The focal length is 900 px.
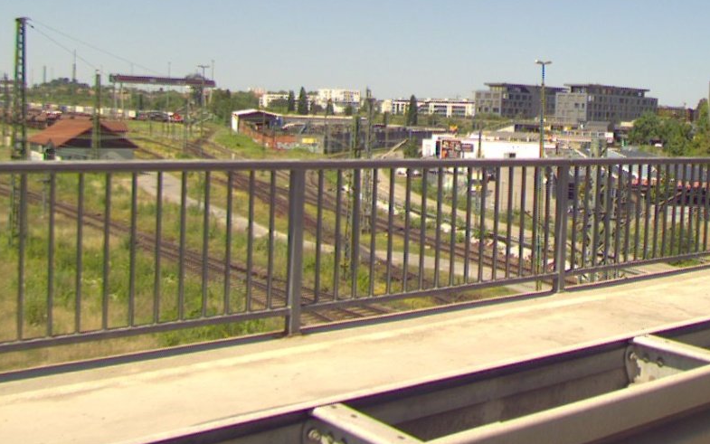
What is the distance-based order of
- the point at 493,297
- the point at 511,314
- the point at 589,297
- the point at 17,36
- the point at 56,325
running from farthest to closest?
the point at 17,36
the point at 493,297
the point at 511,314
the point at 56,325
the point at 589,297

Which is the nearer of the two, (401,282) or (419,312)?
(419,312)

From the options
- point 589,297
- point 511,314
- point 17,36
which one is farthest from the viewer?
point 17,36

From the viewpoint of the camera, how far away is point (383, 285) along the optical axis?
51.3m

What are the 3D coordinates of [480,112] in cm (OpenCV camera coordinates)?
(956, -796, 6691)

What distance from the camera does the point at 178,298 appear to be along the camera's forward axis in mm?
42042

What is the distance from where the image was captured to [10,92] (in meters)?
56.2

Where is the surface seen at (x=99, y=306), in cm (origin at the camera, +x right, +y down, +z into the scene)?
(-1122, 349, 4157)

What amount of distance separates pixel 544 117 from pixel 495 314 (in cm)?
1019

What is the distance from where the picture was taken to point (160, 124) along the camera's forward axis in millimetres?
61555

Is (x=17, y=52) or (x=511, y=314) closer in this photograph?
(x=511, y=314)

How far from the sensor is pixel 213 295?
44720mm

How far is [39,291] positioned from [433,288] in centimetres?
2032

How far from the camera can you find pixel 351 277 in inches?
2005

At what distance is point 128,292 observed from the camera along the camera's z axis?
145 feet

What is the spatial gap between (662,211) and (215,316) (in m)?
32.9

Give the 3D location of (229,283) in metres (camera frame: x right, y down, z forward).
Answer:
(-6.29, 2.96, 46.98)

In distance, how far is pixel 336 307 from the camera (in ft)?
151

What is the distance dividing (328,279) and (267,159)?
4724 centimetres

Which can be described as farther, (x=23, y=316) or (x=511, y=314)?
(x=511, y=314)

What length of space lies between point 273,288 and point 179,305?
1083 cm

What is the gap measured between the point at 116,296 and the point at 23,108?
60.0 ft

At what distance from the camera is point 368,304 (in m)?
47.4
